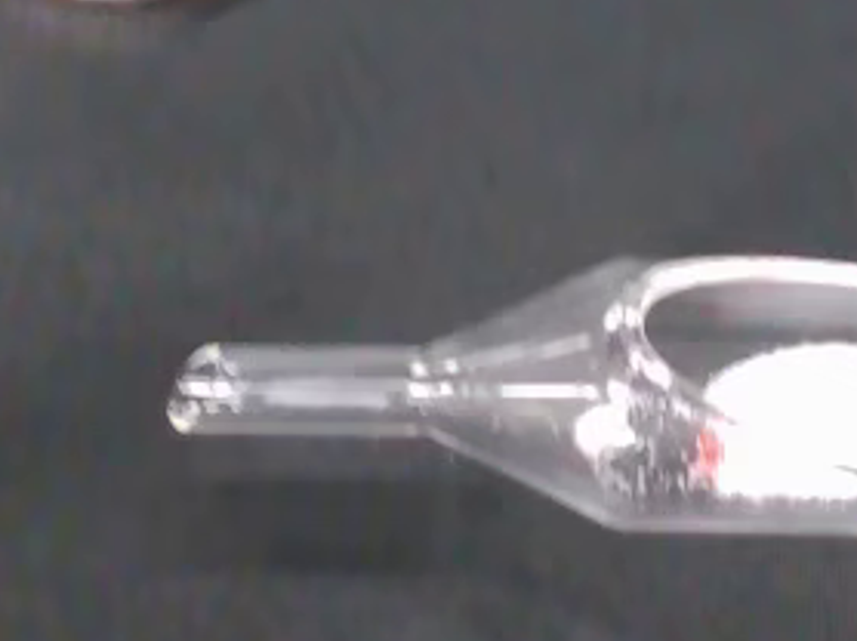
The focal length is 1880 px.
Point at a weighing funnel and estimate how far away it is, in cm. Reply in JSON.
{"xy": [658, 392], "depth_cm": 24.7}
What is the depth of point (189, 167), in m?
0.29
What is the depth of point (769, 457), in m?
0.25
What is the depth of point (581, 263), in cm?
28.0
